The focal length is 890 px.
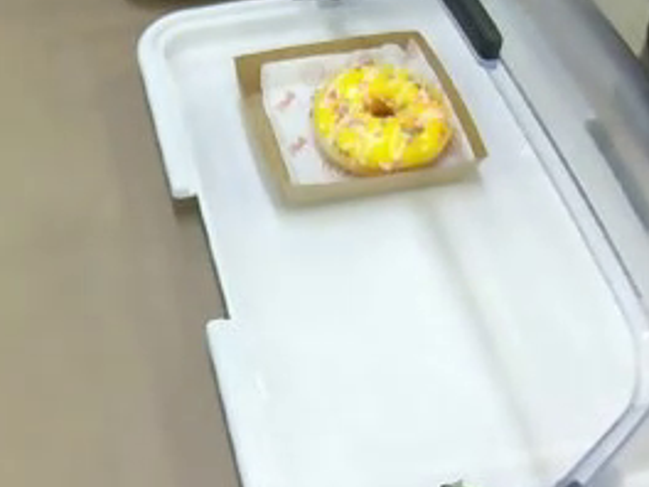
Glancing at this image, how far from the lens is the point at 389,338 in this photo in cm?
52.6

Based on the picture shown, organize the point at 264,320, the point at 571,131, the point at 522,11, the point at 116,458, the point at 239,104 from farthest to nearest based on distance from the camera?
the point at 239,104
the point at 264,320
the point at 116,458
the point at 522,11
the point at 571,131

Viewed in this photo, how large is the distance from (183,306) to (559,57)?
268 millimetres

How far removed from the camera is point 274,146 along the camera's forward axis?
60.0 centimetres

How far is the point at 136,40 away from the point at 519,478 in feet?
1.434

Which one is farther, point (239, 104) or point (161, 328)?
point (239, 104)

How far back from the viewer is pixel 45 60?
66.5 centimetres

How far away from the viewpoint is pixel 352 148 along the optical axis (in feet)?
1.920

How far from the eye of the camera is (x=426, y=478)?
474 mm

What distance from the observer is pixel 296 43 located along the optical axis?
2.171 ft

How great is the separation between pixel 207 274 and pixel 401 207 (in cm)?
13.4

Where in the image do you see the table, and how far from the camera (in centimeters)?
(23, 264), 54.8 centimeters

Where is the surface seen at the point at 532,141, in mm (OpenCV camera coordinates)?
(92, -44, 385)

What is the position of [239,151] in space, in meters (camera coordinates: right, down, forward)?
(-0.057, -0.063, 0.605)

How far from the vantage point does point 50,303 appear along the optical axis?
0.533 meters

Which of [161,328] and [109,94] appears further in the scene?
[109,94]

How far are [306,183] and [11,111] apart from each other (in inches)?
9.05

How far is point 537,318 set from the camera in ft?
1.779
